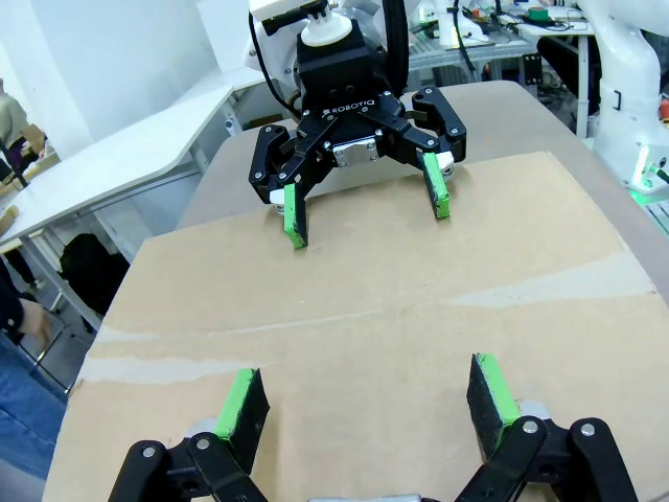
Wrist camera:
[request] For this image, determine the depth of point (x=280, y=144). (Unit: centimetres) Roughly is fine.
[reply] 27 centimetres
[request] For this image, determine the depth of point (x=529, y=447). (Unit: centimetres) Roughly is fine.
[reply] 7 centimetres
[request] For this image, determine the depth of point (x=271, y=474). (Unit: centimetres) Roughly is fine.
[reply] 14 centimetres
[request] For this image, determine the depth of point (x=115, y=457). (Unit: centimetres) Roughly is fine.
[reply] 15 centimetres
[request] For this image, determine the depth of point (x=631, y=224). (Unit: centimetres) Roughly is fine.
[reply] 30 centimetres
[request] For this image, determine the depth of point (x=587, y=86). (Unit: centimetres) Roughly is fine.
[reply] 152 centimetres
